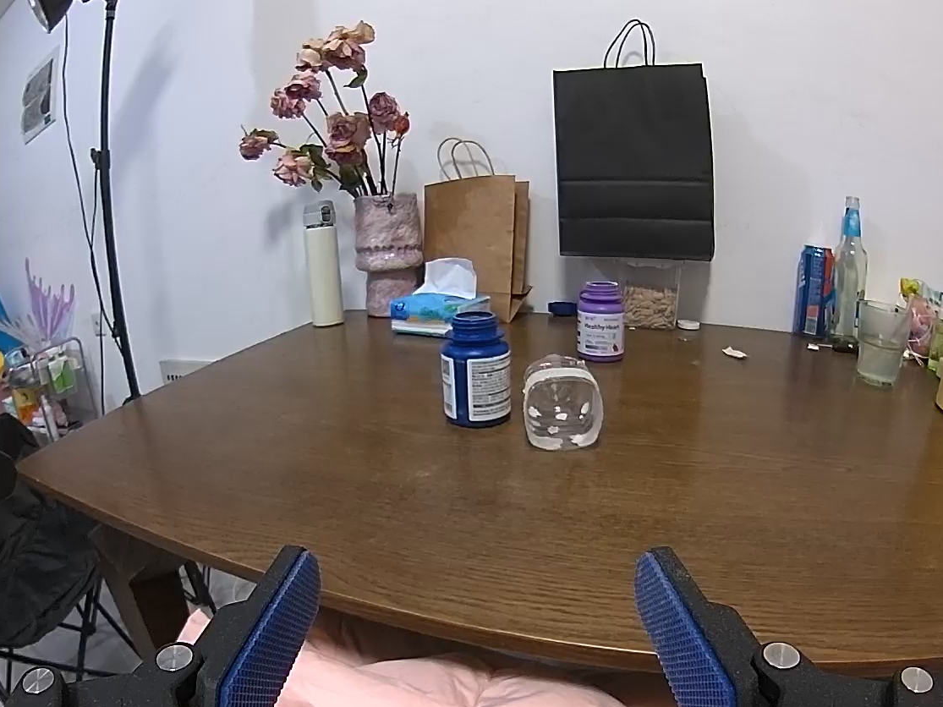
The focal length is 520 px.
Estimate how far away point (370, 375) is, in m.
0.646
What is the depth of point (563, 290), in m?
0.968
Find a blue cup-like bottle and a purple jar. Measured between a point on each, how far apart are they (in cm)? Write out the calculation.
Blue cup-like bottle: at (478, 392), depth ≈ 46.5 cm
Purple jar: at (600, 301), depth ≈ 64.0 cm
Gap in the image plane ≈ 19.9 cm
Depth gap = 64.0 - 46.5 = 17.5 cm
Distance = √(gap in the image plane² + depth gap²) = √(19.9² + 17.5²) = 26.5 cm
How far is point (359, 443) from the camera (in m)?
0.460
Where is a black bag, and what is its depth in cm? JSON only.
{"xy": [633, 129], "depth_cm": 70.6}
